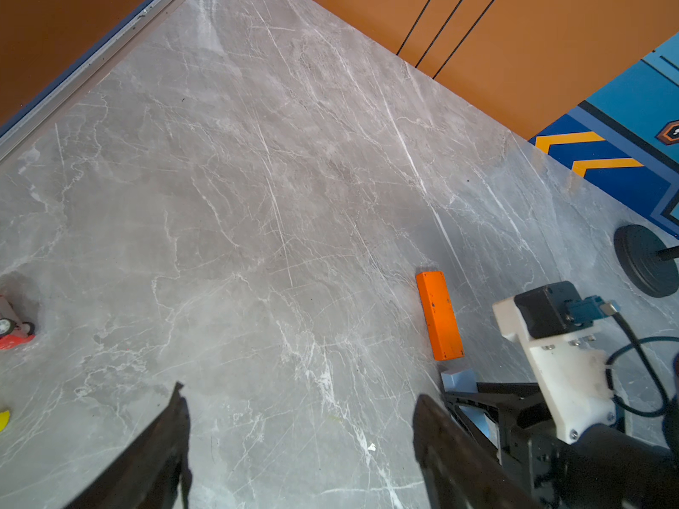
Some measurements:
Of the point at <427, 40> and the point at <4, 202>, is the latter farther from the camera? No
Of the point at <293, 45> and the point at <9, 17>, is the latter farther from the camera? No
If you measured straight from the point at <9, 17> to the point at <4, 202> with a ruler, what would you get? A string stretched from the point at <9, 17> to the point at <4, 202> would measure 5.9 inches.
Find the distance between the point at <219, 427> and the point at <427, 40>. The direct distance between the point at <219, 427> and the point at <427, 40> works out to 22.1 inches.
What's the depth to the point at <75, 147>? From where the picture was taken, the point at <75, 147> is about 9.6 inches away.
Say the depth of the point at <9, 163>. From the viewpoint of this photo, the point at <9, 163> is 8.6 inches away.
